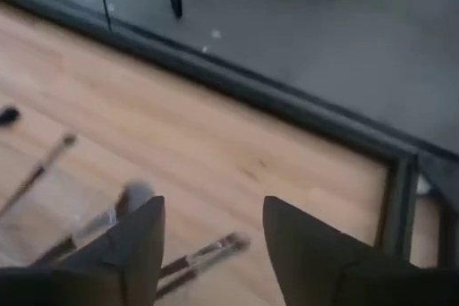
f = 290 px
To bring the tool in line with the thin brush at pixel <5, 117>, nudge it left.
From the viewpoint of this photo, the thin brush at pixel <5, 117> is 0.321 meters away.
